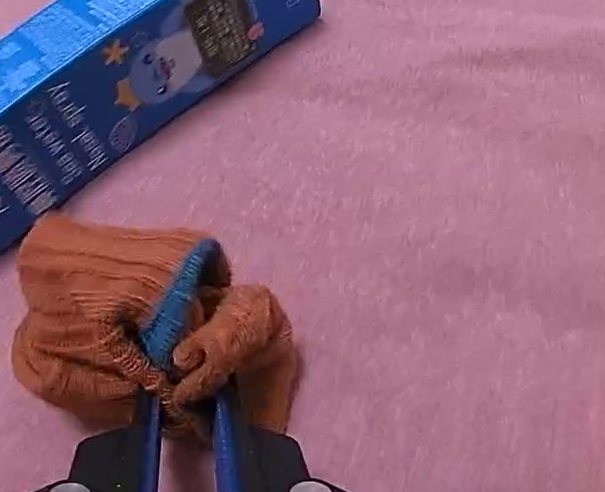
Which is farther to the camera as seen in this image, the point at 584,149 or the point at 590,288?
the point at 584,149

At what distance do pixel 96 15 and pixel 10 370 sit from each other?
4.60 inches

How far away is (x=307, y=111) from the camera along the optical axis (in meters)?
0.187

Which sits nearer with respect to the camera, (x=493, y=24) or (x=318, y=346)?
(x=318, y=346)

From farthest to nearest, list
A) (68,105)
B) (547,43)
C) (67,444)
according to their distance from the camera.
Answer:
1. (547,43)
2. (68,105)
3. (67,444)

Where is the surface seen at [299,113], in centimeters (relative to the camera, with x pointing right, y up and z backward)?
(0.0, 4.5, -18.6)

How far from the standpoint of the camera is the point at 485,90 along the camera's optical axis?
18.3 centimetres

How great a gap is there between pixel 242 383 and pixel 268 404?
0.011m

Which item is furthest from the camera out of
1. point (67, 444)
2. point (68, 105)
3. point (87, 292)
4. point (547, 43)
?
point (547, 43)

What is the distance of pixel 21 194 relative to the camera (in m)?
0.162

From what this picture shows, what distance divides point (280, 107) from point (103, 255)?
0.321 ft

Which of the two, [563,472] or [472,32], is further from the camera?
[472,32]

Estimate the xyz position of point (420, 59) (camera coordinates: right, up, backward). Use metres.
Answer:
(0.046, 0.068, -0.194)

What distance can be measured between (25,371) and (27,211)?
7.1 centimetres

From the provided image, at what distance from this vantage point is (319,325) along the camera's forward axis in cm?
14.6

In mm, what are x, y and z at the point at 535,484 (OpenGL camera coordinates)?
(60, -57, -118)

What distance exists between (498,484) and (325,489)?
61 millimetres

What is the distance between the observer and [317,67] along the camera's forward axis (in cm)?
19.7

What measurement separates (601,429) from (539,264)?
4.9 cm

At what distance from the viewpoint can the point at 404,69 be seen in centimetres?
19.2

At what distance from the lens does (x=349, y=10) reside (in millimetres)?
213

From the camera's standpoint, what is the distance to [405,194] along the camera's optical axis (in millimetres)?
164

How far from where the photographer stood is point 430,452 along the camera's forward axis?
4.94 inches
